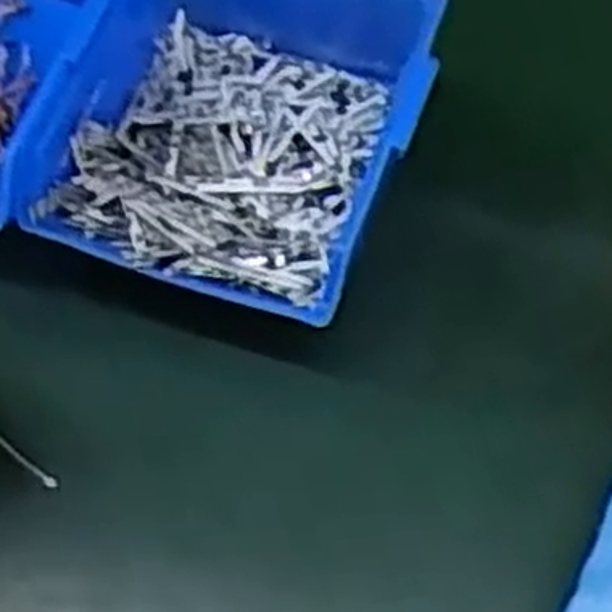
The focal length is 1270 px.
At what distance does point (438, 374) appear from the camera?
1.570ft

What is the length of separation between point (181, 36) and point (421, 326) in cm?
17.3

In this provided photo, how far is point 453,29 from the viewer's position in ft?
1.938

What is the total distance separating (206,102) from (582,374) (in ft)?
0.600

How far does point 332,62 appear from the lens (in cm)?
54.7

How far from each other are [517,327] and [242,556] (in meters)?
0.134

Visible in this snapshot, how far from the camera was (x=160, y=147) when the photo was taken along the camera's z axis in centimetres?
50.6

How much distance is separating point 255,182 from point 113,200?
55 millimetres

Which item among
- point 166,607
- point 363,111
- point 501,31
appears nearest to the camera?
point 166,607

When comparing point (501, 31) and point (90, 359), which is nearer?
point (90, 359)

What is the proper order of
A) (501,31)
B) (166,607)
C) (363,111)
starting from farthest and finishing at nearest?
(501,31) → (363,111) → (166,607)

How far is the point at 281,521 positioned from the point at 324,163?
13.9 centimetres

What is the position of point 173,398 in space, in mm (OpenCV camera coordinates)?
(-52, 36, 495)

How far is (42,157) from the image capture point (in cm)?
48.7

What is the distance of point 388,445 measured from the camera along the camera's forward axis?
1.570 feet

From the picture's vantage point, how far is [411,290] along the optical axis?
1.583 ft

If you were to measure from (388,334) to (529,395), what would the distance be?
0.057m

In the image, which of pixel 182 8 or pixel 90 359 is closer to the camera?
pixel 90 359

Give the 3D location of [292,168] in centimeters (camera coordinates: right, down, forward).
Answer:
(-0.5, -5.3, 49.8)

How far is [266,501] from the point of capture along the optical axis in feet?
1.584

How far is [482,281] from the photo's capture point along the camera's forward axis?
47.4 centimetres

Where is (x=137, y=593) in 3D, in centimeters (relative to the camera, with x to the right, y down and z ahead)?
(-6.3, 10.8, 47.2)
